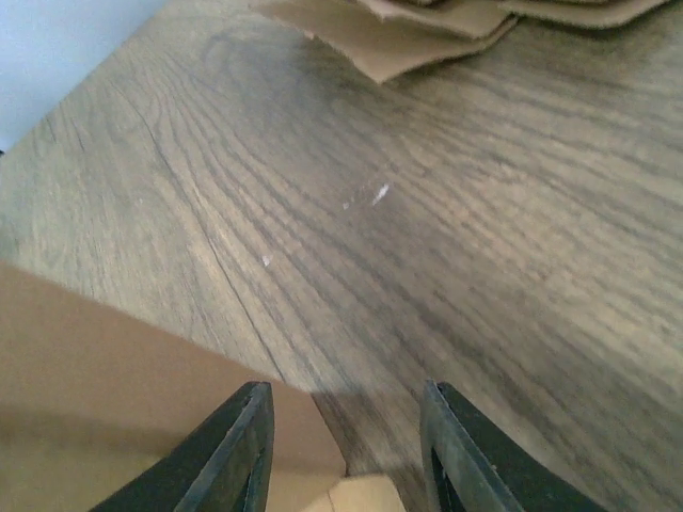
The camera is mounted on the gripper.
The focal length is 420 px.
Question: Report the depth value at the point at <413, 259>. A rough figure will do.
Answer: 17 centimetres

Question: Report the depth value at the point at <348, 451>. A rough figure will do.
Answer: 14 centimetres

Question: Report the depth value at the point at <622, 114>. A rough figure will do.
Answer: 15 centimetres

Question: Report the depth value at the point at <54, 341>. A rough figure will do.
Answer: 7 centimetres

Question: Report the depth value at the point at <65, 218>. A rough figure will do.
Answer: 34 centimetres

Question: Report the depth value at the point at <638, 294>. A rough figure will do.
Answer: 12 centimetres

